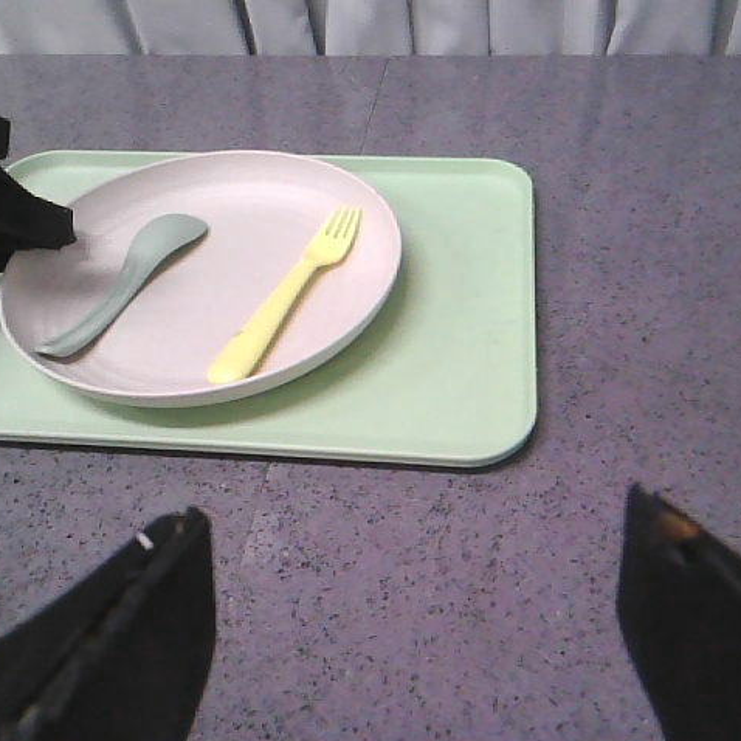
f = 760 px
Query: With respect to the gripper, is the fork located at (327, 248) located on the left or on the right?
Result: Left.
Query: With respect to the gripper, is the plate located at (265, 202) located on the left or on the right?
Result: Left.
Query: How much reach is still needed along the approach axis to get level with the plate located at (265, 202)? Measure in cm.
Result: 41.7 cm.
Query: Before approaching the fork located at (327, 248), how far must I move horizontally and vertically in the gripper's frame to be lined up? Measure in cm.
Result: Left 4.8 cm, down 3.4 cm.
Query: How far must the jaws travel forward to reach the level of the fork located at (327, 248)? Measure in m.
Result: 0.367 m.
